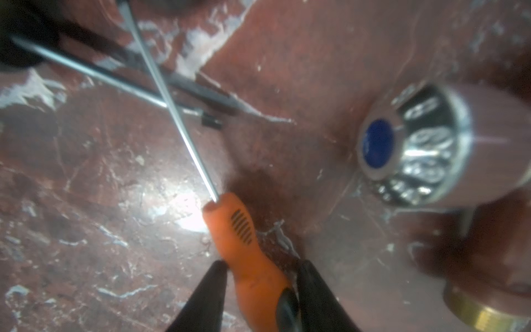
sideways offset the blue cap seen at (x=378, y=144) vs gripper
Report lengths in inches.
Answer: Right 1.5 inches.
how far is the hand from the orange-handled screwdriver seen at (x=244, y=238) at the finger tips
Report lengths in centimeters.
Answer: Approx. 2.7 centimeters.
